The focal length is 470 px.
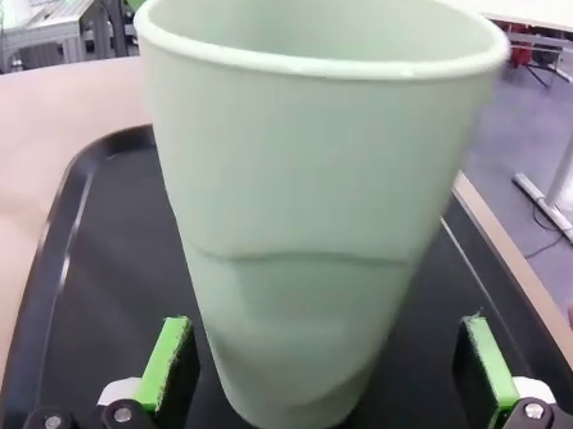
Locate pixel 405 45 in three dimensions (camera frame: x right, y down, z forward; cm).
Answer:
(3.5, -5.2, 13.2)

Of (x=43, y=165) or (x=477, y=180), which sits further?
(x=477, y=180)

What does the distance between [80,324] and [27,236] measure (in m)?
0.095

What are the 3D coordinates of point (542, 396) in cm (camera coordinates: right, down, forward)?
(6.4, 4.6, 9.8)

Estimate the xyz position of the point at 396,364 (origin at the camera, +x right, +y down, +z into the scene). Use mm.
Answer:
(51, 71, 208)

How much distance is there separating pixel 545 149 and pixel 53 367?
8.357 feet

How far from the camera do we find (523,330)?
0.214 metres

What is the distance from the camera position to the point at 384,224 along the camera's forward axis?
0.319 ft

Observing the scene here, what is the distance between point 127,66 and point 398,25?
441mm

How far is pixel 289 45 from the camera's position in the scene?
0.144m

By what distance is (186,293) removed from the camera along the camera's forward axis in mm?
240

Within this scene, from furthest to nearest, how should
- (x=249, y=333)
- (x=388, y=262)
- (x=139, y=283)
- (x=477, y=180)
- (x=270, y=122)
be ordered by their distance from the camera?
(x=477, y=180) → (x=139, y=283) → (x=249, y=333) → (x=388, y=262) → (x=270, y=122)

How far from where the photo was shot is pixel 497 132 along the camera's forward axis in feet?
7.592

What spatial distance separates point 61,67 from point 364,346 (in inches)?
20.75

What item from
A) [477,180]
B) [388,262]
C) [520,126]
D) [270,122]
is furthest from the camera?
[520,126]

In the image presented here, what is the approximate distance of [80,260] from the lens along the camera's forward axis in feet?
0.836

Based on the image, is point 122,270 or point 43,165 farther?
point 43,165

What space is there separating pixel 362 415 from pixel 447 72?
15.8 cm

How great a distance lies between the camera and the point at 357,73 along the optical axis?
0.072 metres

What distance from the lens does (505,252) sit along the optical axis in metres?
0.274

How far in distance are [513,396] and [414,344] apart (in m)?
0.121

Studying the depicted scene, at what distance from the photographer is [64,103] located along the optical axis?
42.6cm

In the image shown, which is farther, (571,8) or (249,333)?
(571,8)
